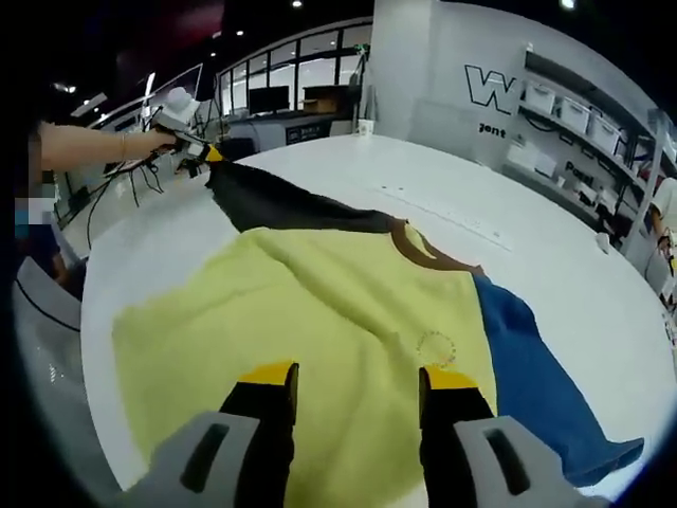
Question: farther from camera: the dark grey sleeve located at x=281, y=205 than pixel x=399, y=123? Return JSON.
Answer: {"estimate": false}

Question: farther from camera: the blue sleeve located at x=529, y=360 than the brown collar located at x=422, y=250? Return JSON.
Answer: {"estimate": false}

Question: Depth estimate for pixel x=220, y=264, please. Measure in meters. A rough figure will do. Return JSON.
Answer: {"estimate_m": 0.24}

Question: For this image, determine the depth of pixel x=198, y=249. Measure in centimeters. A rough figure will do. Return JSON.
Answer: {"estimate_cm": 26}

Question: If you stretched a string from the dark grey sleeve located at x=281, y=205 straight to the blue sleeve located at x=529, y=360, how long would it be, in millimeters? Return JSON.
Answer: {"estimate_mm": 388}

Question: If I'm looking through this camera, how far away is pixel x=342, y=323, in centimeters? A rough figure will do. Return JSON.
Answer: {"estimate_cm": 19}

